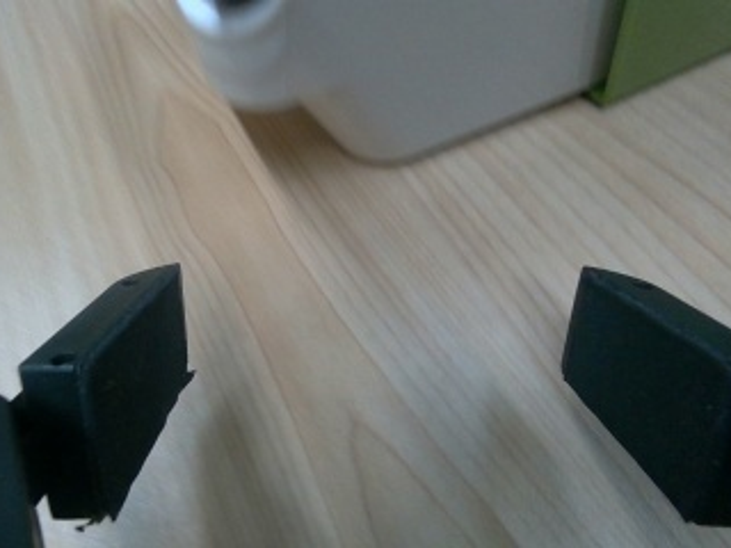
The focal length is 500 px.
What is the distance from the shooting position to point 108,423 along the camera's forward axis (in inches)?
2.48

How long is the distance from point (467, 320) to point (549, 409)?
2.7 centimetres

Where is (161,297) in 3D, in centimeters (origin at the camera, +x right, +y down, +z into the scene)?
(-3.3, 0.4, 7.8)

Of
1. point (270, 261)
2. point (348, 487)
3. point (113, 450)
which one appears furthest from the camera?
point (270, 261)

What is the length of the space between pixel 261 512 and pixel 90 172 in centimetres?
10.9

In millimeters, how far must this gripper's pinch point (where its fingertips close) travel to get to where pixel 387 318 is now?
13

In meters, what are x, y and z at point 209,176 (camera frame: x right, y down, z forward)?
(-0.047, -0.029, 0.145)

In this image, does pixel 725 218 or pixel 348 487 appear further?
pixel 725 218

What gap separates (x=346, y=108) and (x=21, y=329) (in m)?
0.096

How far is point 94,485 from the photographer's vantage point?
61mm

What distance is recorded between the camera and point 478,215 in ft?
0.477

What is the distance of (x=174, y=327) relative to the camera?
0.083 meters

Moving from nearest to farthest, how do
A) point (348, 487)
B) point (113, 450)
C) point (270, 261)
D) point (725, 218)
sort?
point (113, 450)
point (348, 487)
point (270, 261)
point (725, 218)

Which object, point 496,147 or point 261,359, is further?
point 496,147

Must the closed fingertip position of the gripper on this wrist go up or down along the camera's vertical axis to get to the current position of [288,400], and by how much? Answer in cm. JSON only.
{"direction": "down", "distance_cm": 2.0}

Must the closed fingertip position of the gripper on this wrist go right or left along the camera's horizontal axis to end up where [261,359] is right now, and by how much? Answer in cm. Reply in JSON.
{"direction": "left", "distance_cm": 2.4}

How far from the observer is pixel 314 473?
0.338 feet

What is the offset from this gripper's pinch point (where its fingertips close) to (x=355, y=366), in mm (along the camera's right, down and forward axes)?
(-2, 13, 4)

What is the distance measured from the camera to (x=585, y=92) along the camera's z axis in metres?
0.180

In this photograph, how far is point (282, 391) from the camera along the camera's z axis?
0.367 ft

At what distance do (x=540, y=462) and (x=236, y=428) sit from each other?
66 millimetres

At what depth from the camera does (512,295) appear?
132 mm

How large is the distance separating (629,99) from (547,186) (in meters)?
0.057

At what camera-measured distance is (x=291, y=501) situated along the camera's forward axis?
0.100 m

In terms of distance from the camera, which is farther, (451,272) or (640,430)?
(451,272)

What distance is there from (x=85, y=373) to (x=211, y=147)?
0.352ft

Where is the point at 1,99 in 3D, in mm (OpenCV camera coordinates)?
(-122, -59, 156)
